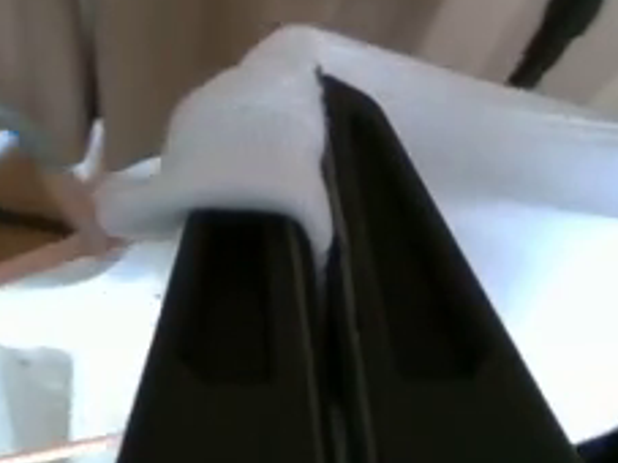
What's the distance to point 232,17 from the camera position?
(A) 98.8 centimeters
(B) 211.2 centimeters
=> A
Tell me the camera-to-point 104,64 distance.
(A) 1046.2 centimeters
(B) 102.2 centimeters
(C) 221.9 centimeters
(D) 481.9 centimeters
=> B
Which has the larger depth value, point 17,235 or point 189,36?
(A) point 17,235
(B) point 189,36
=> A
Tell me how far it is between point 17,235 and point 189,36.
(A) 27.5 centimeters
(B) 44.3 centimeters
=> B
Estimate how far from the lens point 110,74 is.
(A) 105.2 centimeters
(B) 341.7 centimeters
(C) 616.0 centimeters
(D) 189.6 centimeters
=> A
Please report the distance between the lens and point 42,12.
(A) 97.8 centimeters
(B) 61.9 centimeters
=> A
